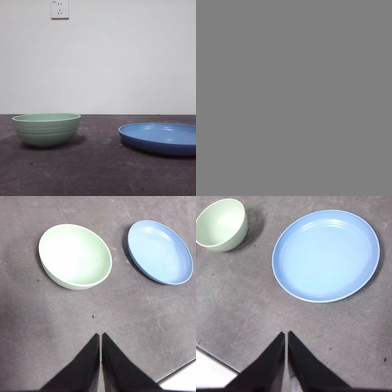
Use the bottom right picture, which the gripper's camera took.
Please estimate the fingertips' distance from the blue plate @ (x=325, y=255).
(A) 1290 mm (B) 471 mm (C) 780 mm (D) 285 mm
D
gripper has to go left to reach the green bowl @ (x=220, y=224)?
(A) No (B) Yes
B
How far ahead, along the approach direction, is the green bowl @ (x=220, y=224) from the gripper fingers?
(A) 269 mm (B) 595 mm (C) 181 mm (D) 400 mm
D
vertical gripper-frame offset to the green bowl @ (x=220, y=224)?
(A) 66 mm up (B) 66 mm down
A
